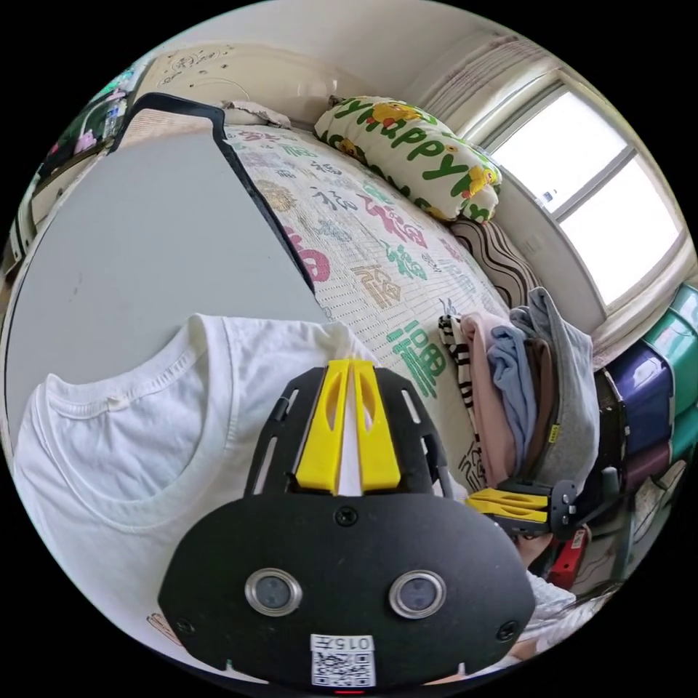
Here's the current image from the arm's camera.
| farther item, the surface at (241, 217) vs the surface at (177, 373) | surface at (241, 217) |
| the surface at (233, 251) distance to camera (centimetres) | 18.7 |
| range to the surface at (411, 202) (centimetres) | 77.2 |
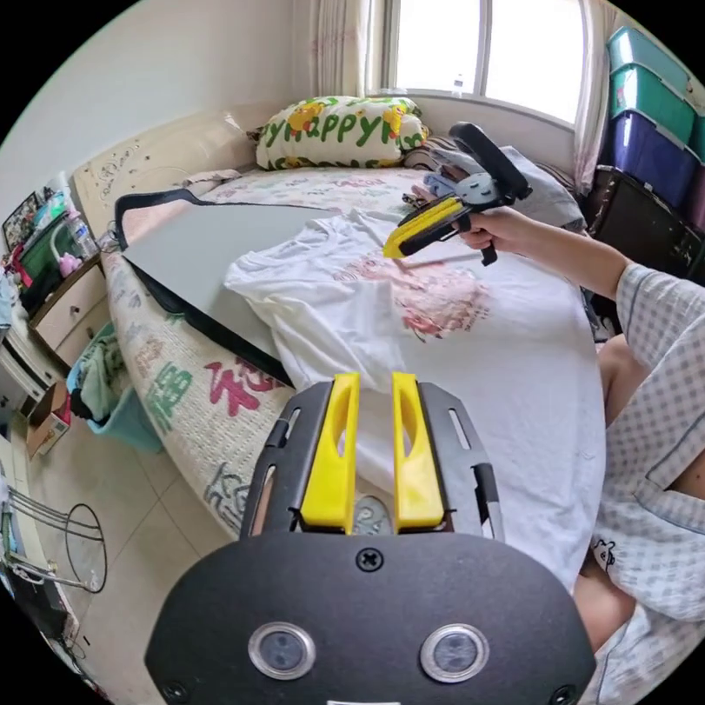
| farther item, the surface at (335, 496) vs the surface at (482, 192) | surface at (482, 192) |
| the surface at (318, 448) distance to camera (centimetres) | 8.0 |
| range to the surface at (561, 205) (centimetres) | 39.2 |
